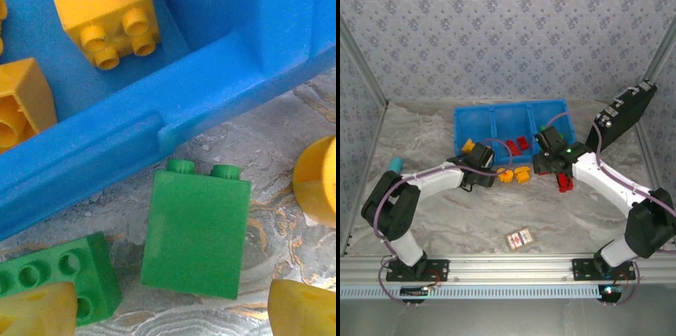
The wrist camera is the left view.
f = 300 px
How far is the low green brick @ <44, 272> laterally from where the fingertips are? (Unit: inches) 1.9 in to the left, roughly.
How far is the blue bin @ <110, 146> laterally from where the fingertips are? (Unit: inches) 0.6 in to the left, roughly.
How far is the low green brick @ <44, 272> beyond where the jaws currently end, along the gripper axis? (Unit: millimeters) 19 mm.
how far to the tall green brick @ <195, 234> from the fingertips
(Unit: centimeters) 2.1 cm.
